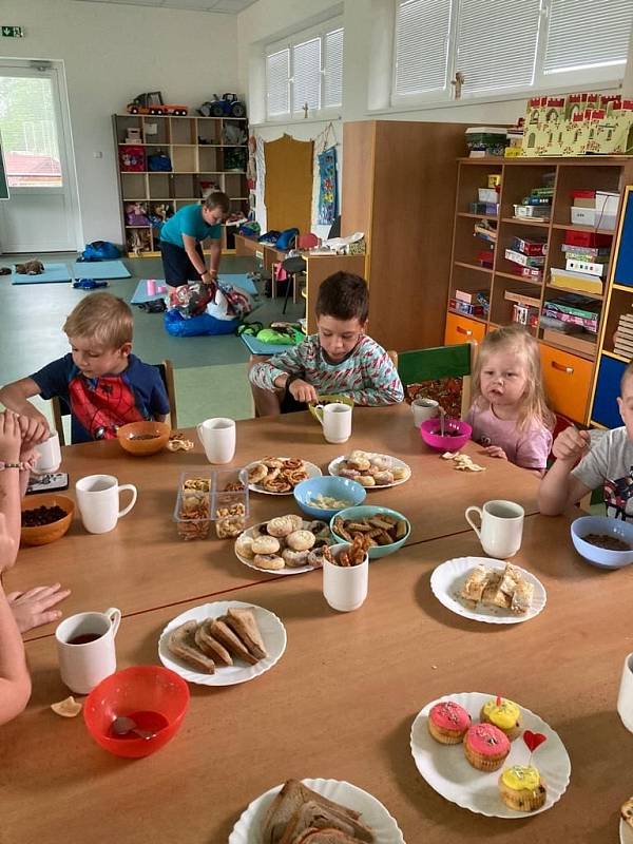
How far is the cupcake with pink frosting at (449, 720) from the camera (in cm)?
83.8
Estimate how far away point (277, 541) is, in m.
1.255
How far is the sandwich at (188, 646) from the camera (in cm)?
98.1
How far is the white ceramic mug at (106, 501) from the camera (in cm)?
132.2
